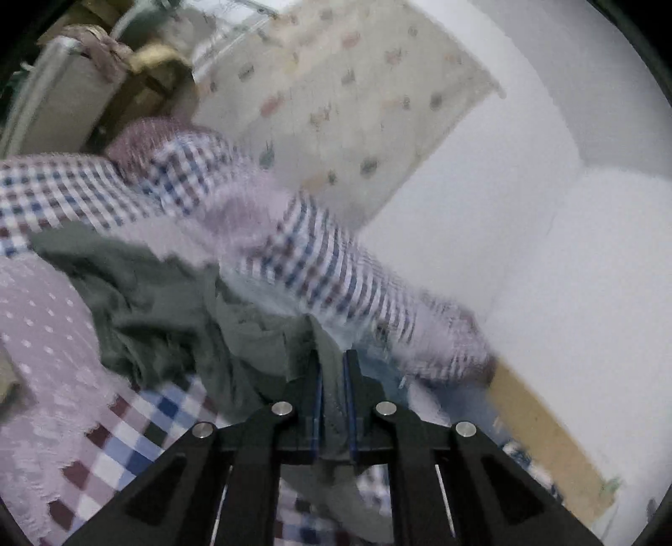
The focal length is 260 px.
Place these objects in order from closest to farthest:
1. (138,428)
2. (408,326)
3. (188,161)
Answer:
(138,428) < (188,161) < (408,326)

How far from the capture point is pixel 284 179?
1130 millimetres

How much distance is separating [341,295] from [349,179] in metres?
0.645

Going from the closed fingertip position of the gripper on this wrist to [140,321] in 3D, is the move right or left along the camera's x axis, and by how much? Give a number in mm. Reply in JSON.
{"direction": "left", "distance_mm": 209}

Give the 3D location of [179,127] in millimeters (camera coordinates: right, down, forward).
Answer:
(-528, -569, 654)

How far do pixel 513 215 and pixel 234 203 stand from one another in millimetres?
1597

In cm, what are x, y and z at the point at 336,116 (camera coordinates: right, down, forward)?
(2.8, -84.5, 104.8)

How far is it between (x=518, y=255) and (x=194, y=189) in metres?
1.844

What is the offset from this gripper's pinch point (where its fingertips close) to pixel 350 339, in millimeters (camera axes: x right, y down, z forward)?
(55, 99, 564)

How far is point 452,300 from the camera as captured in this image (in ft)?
4.778

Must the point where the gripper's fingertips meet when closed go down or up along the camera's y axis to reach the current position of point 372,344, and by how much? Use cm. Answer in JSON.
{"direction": "down", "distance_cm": 12.4}

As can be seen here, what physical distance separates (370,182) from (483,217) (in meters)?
0.727

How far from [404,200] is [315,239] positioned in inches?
26.05

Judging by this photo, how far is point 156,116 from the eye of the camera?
0.783m

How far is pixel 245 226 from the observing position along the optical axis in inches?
27.37

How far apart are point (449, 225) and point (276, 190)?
3.207 ft

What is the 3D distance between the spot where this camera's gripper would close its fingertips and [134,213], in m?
0.589

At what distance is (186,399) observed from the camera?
25.5 cm

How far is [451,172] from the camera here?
1193mm

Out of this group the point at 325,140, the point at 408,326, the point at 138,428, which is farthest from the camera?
the point at 325,140

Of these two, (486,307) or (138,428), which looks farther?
(486,307)

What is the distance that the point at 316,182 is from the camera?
1157 millimetres

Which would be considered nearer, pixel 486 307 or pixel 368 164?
pixel 368 164

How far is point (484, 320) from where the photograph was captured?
1.551 meters

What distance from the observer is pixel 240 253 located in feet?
2.280

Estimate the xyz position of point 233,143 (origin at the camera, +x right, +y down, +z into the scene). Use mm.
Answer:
(-466, -709, 1034)

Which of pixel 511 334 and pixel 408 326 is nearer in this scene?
pixel 408 326
